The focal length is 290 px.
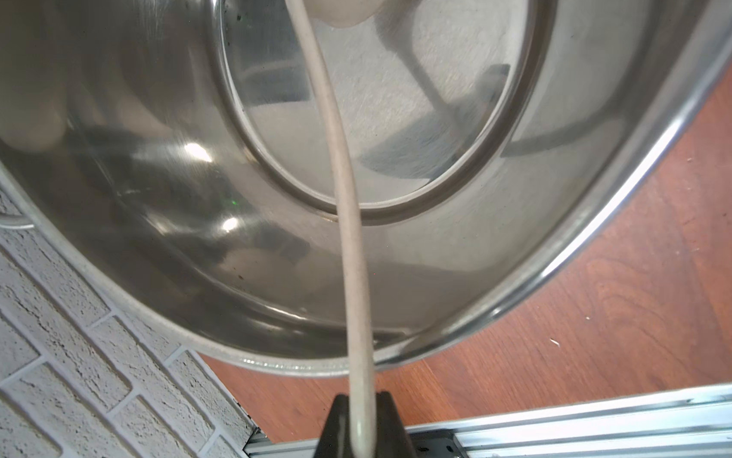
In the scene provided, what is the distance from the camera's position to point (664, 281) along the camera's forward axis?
8.47 inches

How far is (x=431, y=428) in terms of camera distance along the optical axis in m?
0.36

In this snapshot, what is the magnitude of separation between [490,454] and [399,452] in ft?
1.21

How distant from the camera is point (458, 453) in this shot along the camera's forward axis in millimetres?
344

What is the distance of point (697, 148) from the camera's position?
18.2 cm

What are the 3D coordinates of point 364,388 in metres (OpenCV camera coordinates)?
(0.000, 0.037, 0.071)

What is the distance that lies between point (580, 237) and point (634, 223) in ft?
0.61

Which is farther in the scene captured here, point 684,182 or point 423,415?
point 423,415

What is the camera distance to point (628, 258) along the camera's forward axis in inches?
8.57

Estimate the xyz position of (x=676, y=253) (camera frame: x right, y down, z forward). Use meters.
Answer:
(0.221, 0.017, 0.206)

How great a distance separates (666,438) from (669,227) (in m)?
0.20

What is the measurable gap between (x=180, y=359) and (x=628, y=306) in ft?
2.04

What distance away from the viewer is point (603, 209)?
0.255ft

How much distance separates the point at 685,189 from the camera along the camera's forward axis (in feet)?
0.63

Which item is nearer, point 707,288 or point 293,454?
point 707,288

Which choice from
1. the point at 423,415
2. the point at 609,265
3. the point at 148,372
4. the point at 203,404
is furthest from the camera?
the point at 203,404

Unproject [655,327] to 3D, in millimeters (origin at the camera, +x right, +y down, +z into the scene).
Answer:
(231, 73, 230)

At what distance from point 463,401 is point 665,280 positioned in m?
0.21

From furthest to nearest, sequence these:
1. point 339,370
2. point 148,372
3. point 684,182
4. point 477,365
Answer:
point 148,372
point 477,365
point 684,182
point 339,370

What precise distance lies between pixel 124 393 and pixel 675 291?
659mm

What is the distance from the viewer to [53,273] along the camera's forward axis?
1.376 feet

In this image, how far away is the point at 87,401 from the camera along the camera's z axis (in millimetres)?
393

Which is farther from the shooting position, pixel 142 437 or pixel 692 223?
pixel 142 437
